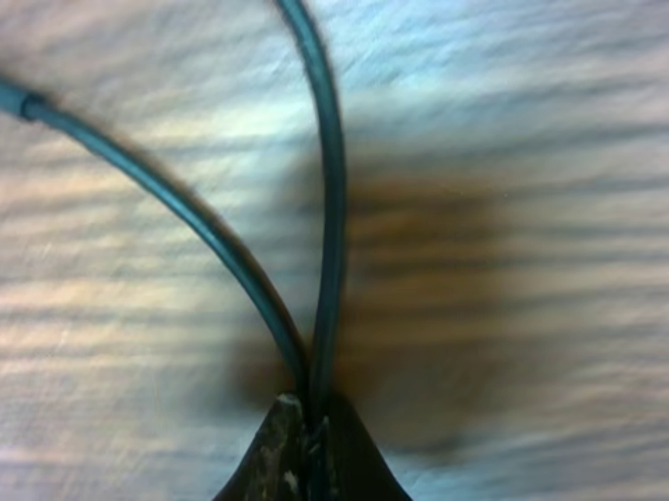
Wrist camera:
Operator: How far away from the viewer does the spot at pixel 52,202 sit?
Robot: 0.097 metres
Operator: Using depth, how far is the spot at pixel 52,202 from the spot at pixel 258,59?
Robot: 0.055 metres
Operator: Camera distance of the spot at pixel 36,67?
Robot: 0.093 metres
Operator: How much distance separates the camera from the spot at pixel 184,390?
Robot: 0.101 metres
